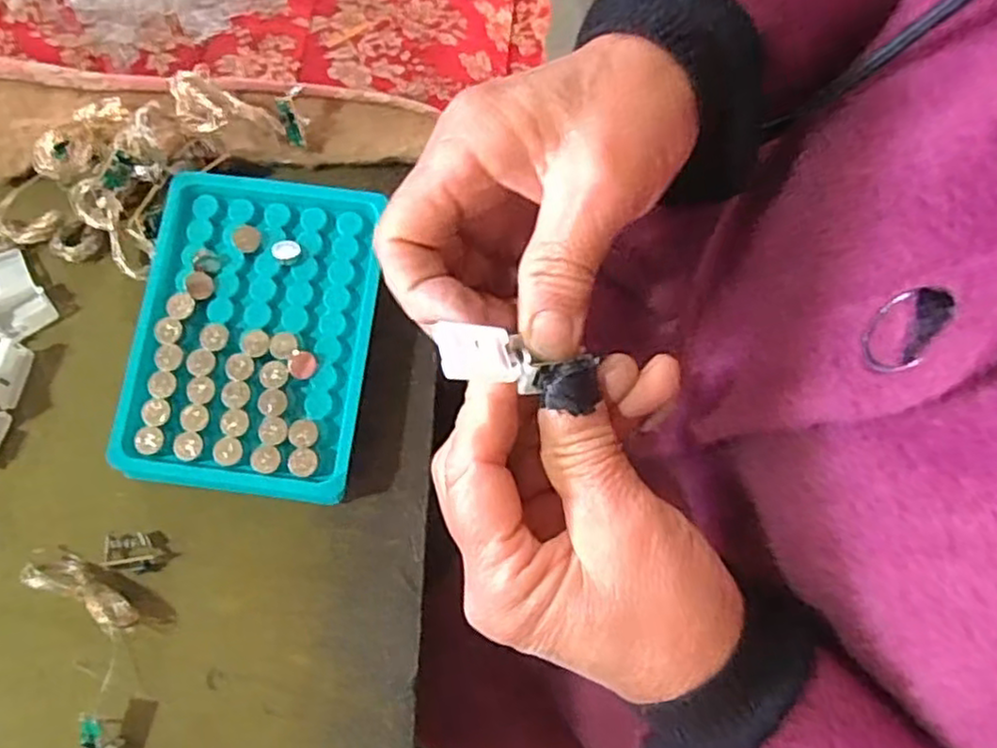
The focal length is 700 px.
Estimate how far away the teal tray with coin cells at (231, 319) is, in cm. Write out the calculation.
Edges: (271, 178), (219, 491)
Actual span: about 13.4 cm
Span in pixels = sqrt((271 - 219)^2 + (491 - 178)^2) = 317 px
Depth = focal length * actual span / span in pixels = 700 * 13.4 / 317 = 29.6 cm
